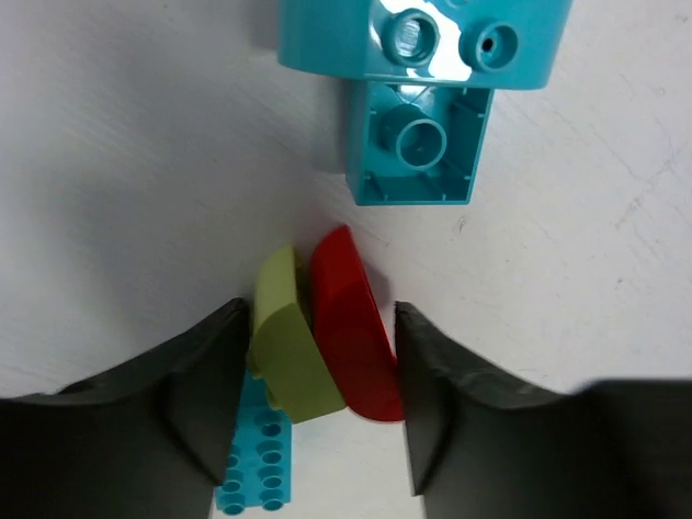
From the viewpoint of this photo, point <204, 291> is 14.5 centimeters away.
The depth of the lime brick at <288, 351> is 12.5 centimeters.
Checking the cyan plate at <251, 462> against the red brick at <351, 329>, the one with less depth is the red brick.
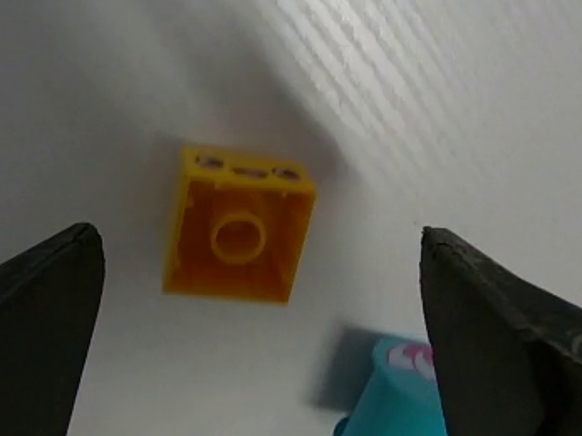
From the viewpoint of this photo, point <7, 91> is 15.4 centimeters away.
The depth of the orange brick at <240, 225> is 15.8 centimeters.
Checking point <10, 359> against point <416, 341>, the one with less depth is point <10, 359>.
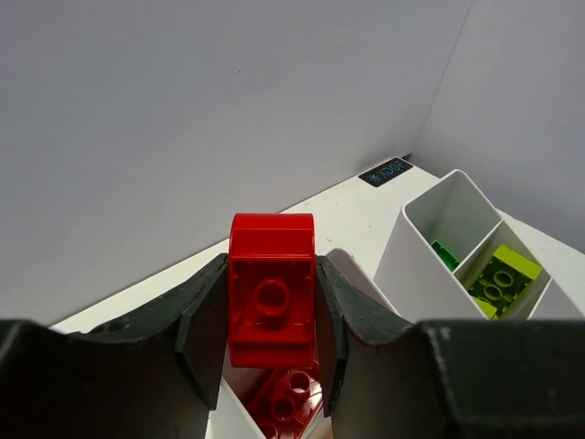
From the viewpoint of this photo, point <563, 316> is 27.0 centimeters away.
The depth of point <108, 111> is 22.7 centimeters.
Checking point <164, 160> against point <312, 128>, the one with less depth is point <164, 160>.
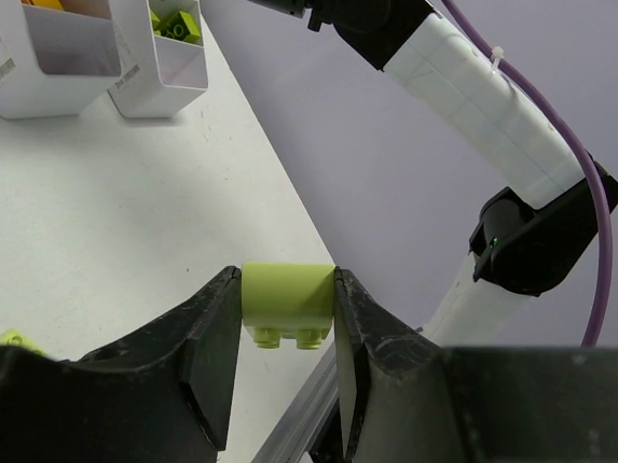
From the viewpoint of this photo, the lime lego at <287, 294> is 14.1 centimeters away.
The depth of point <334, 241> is 84.3 centimeters.
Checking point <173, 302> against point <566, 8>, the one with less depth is point <173, 302>.
